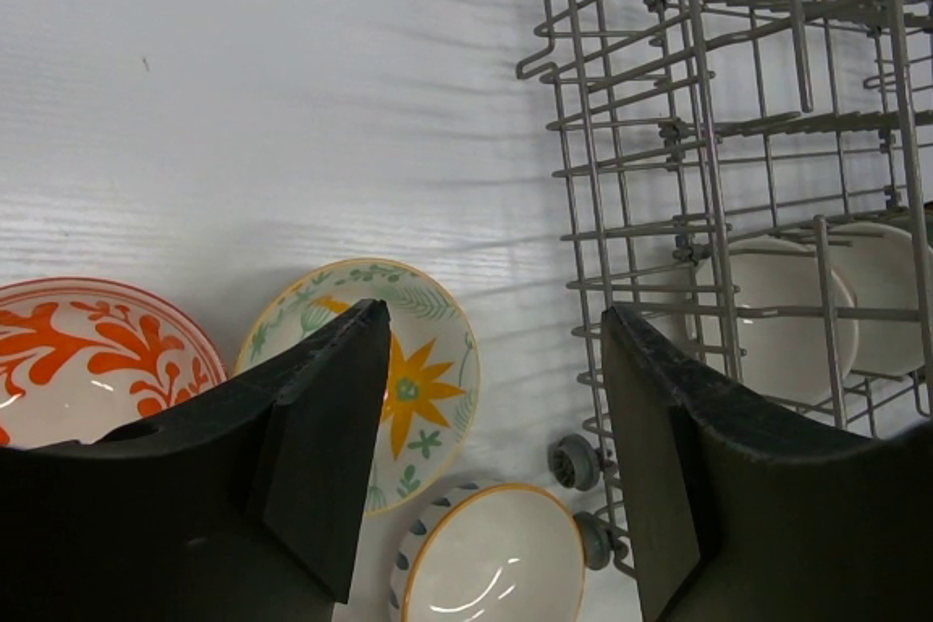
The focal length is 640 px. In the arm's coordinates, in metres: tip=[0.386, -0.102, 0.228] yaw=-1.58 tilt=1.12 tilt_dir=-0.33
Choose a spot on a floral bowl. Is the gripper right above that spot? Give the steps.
Floral bowl: pixel (432, 372)
Spot straight below the gripper: (283, 322)
Offset right in the picture ~ 0.071 m
Offset up in the picture ~ -0.026 m
Picture right, in the arm's axes = (cos(yaw), sin(yaw)) = (cos(-1.58), sin(-1.58)) = (-0.009, -1.000)
Picture up, in the arm's axes = (-sin(yaw), cos(yaw)) = (1.000, -0.009)
Move = offset right * picture right + offset up * picture up = 0.071 * (-0.009, -1.000) + (-0.026) * (1.000, -0.009) = (-0.027, -0.071) m
Goal = tip + move = (0.386, -0.102) + (-0.027, -0.071) = (0.359, -0.173) m
Length of the move = sqrt((-0.027)**2 + (-0.071)**2) = 0.076 m
Lined up (within 0.02 m)? 0.076 >= 0.02, so no
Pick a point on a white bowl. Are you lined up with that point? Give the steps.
White bowl: pixel (490, 553)
Spot straight below the gripper: (283, 322)
Offset right in the picture ~ 0.114 m
Offset up in the picture ~ -0.131 m
Picture right, in the arm's axes = (cos(yaw), sin(yaw)) = (cos(-1.58), sin(-1.58)) = (-0.009, -1.000)
Picture up, in the arm's axes = (-sin(yaw), cos(yaw)) = (1.000, -0.009)
Move = offset right * picture right + offset up * picture up = 0.114 * (-0.009, -1.000) + (-0.131) * (1.000, -0.009) = (-0.132, -0.113) m
Goal = tip + move = (0.386, -0.102) + (-0.132, -0.113) = (0.254, -0.215) m
Length of the move = sqrt((-0.132)**2 + (-0.113)**2) = 0.174 m
Lined up (within 0.02 m)? 0.174 >= 0.02, so no
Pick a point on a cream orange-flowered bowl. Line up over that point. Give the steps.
Cream orange-flowered bowl: pixel (99, 354)
Spot straight below the gripper: (283, 322)
Offset right in the picture ~ -0.080 m
Offset up in the picture ~ -0.014 m
Picture right, in the arm's axes = (cos(yaw), sin(yaw)) = (cos(-1.58), sin(-1.58)) = (-0.009, -1.000)
Picture up, in the arm's axes = (-sin(yaw), cos(yaw)) = (1.000, -0.009)
Move = offset right * picture right + offset up * picture up = -0.080 * (-0.009, -1.000) + (-0.014) * (1.000, -0.009) = (-0.013, 0.080) m
Goal = tip + move = (0.386, -0.102) + (-0.013, 0.080) = (0.373, -0.022) m
Length of the move = sqrt((-0.013)**2 + 0.080**2) = 0.081 m
Lined up already (within 0.02 m)? 0.081 >= 0.02, so no
